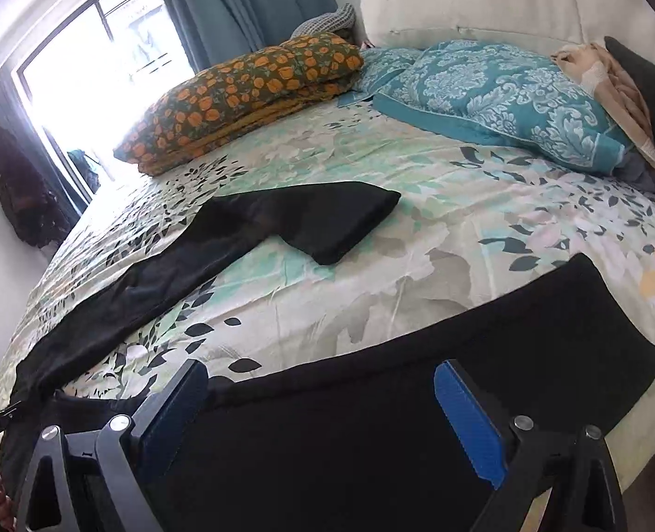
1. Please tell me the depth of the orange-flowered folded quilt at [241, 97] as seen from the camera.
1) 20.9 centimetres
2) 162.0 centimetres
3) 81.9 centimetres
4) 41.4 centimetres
3
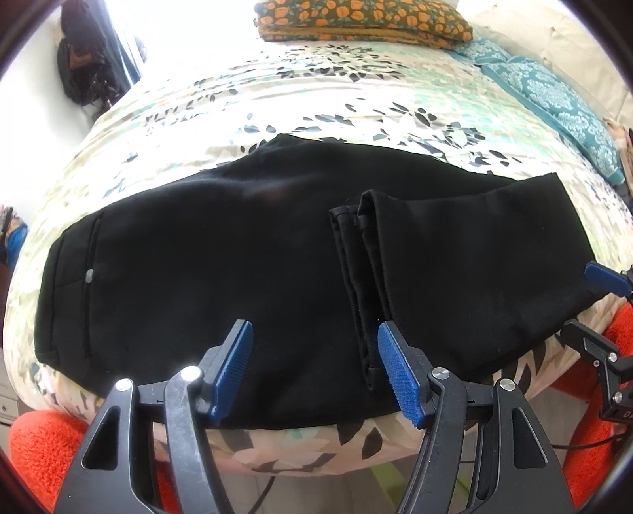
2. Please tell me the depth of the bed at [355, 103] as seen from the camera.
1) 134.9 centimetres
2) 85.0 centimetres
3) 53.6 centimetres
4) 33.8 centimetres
4
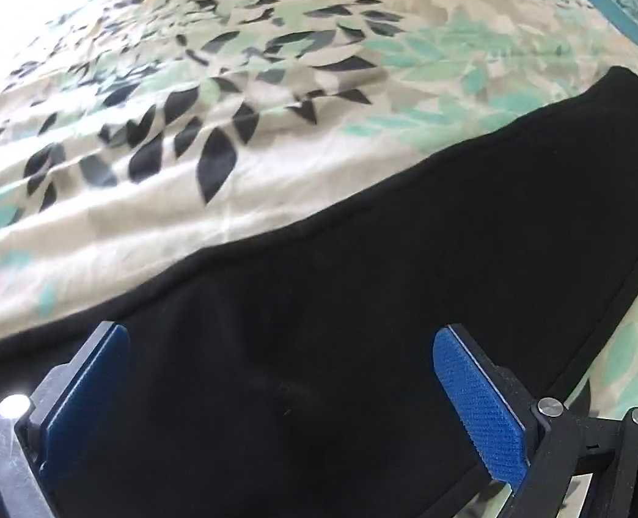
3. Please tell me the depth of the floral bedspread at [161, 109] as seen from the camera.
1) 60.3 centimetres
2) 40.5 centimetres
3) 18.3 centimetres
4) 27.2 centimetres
4
